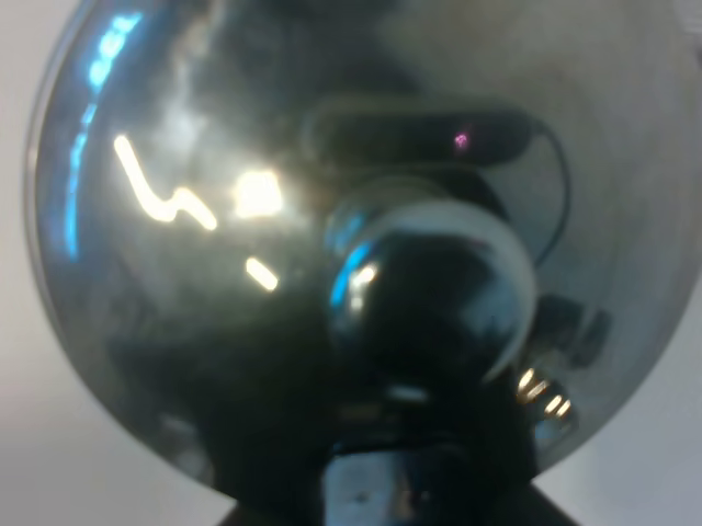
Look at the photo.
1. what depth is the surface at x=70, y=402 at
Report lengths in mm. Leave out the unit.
260
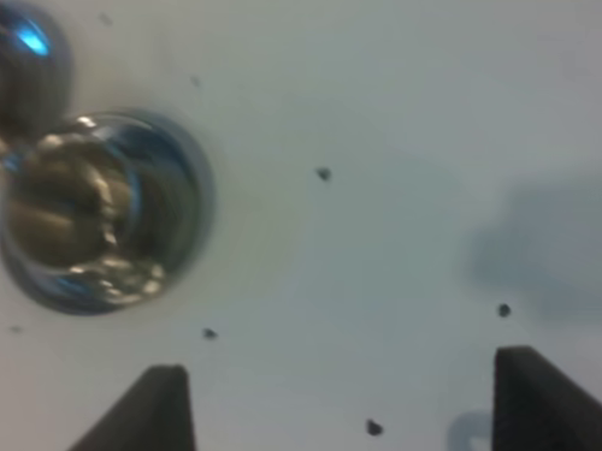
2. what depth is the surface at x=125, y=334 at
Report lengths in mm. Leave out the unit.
356
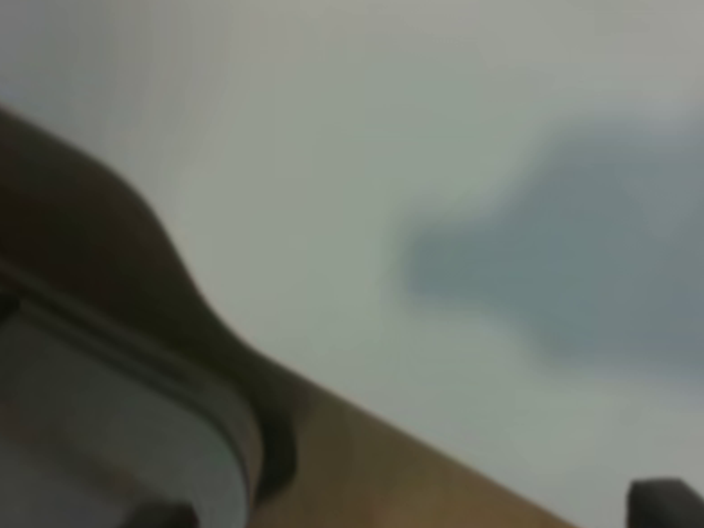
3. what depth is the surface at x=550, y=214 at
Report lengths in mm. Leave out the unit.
301
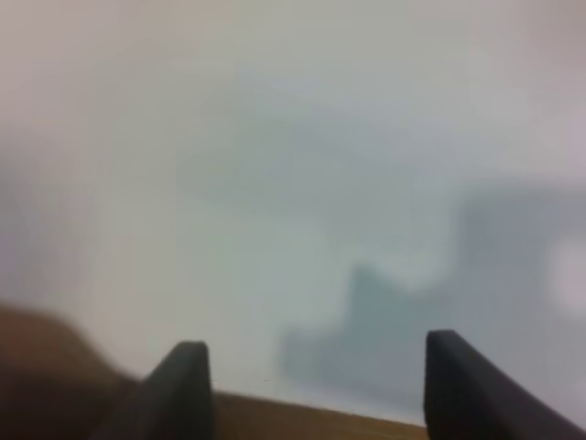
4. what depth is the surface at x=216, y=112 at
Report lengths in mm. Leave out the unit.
364
